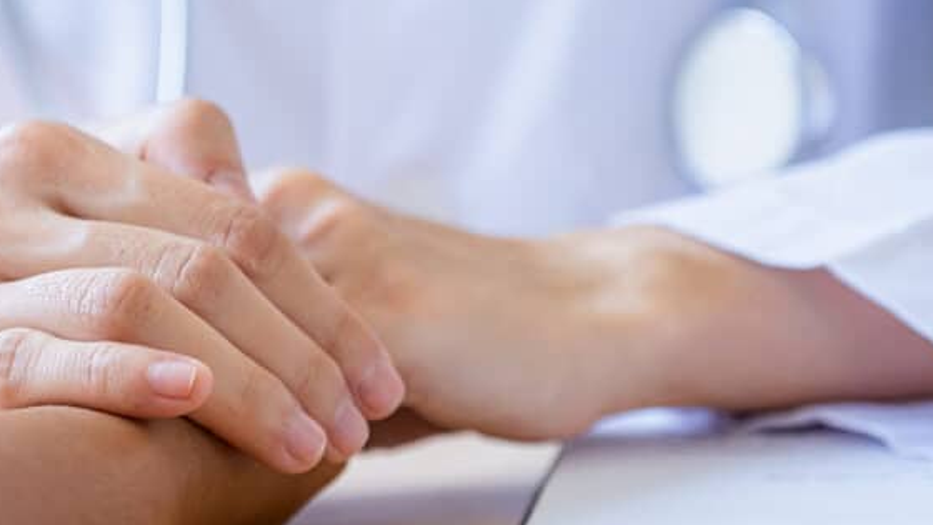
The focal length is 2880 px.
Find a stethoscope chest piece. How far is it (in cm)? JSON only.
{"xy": [747, 100], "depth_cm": 72.1}
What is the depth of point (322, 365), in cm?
51.8
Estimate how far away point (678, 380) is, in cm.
57.9
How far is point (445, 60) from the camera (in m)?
0.743
